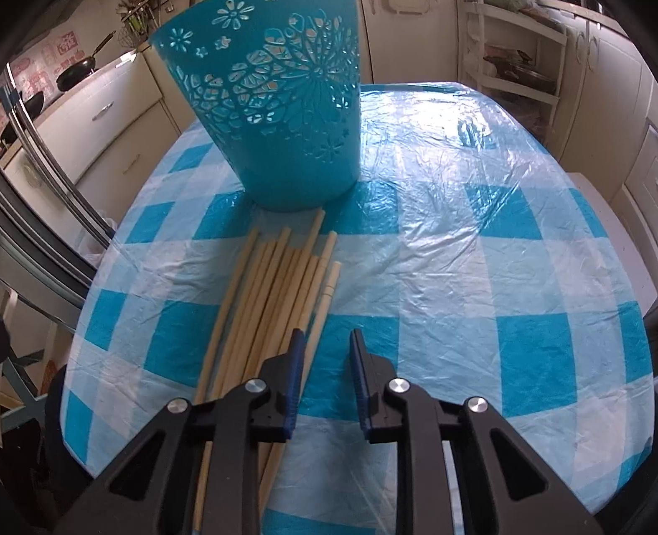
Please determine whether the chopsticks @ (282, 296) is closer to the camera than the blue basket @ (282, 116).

no

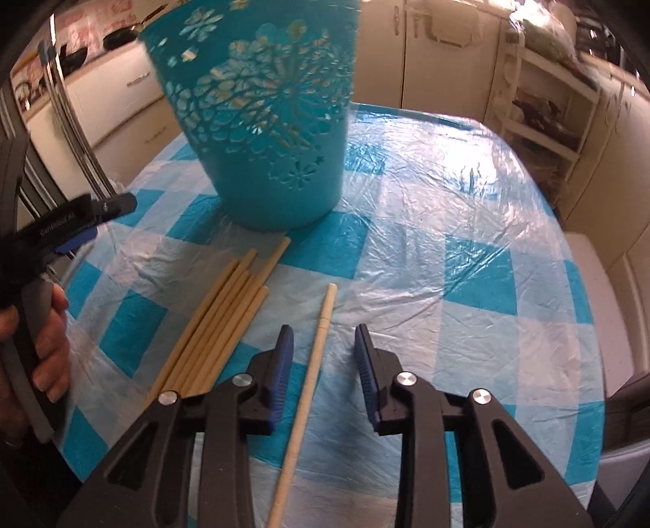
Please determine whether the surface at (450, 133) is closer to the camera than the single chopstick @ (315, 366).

no

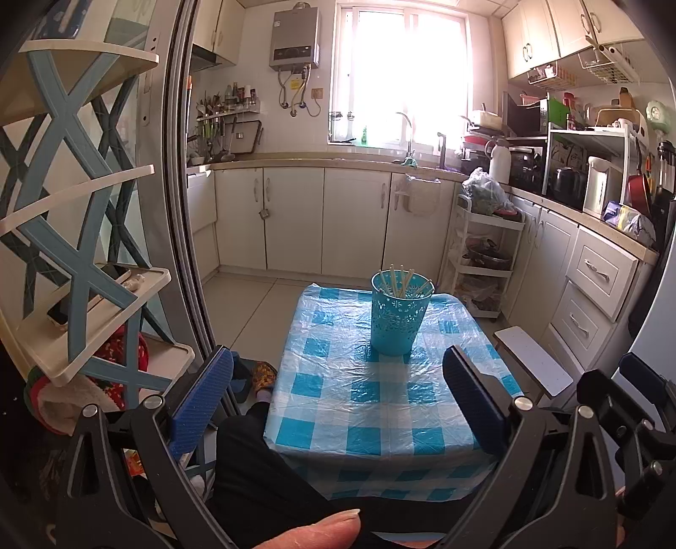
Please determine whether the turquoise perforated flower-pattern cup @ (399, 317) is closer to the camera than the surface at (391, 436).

no

